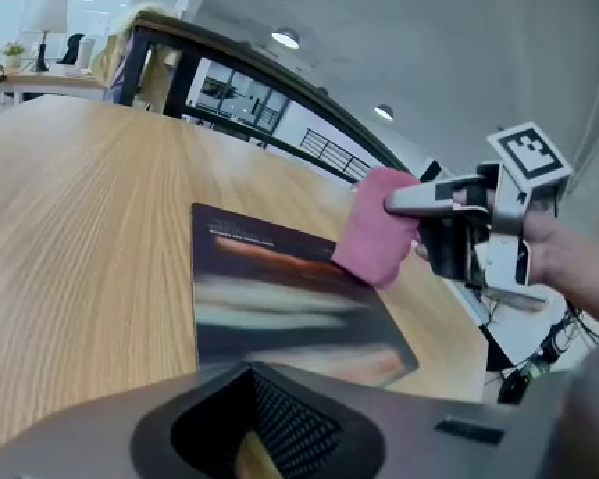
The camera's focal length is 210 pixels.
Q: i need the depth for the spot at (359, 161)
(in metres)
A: 6.272
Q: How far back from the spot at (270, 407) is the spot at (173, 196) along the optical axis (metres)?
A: 0.113
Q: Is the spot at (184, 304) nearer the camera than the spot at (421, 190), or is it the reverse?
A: spot at (184, 304)
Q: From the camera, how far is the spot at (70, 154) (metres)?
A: 0.136
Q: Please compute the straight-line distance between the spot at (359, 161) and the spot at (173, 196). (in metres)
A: 6.785
